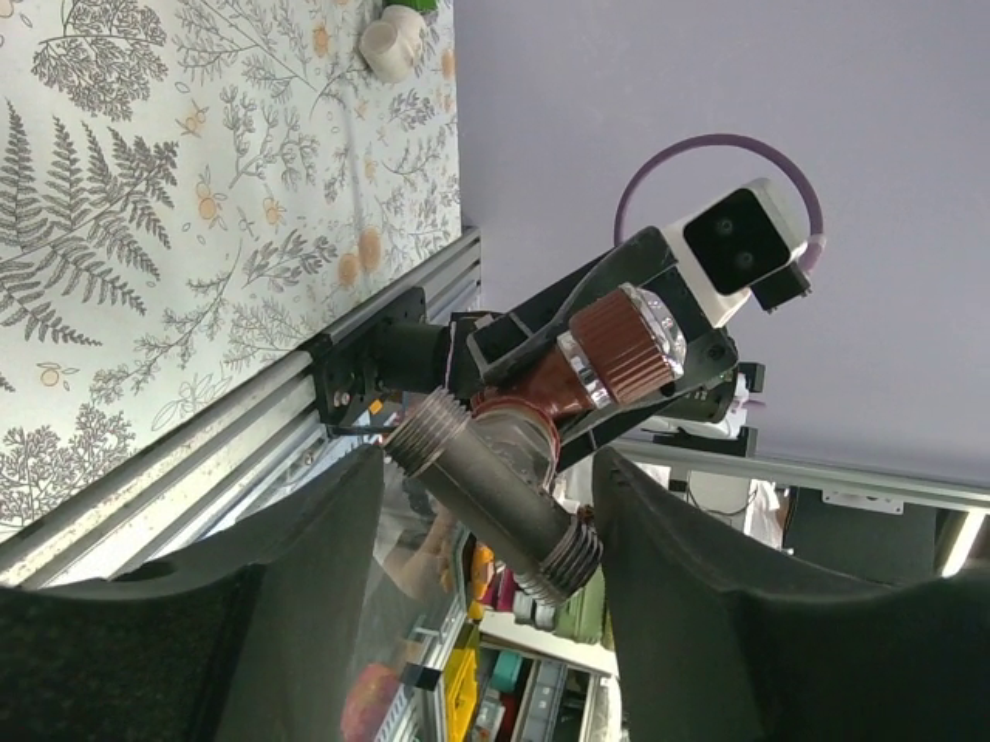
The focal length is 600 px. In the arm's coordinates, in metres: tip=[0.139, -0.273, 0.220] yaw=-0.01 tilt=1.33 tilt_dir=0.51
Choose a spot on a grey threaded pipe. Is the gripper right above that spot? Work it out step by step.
Grey threaded pipe: pixel (495, 498)
Spot straight below the gripper: left of the image
Error right in the image: about -0.019 m, ignoring height (the point only appears right of the landing spot because of the viewpoint)
Error up in the image: about 0.000 m
Image right, in the arm's axes = (cos(yaw), sin(yaw)) = (cos(-0.01), sin(-0.01)) = (1.000, -0.010)
Image up, in the arm's axes = (-sin(yaw), cos(yaw)) = (0.010, 1.000)
Move = error right * image right + error up * image up = -0.019 * (1.000, -0.010) + 0.000 * (0.010, 1.000) = (-0.019, 0.000) m
Goal = tip + move = (0.139, -0.273) + (-0.019, 0.000) = (0.120, -0.273) m
Length of the move = sqrt((-0.019)^2 + 0.000^2) = 0.019 m
Lined up (within 0.02 m)? 0.019 < 0.02, so yes
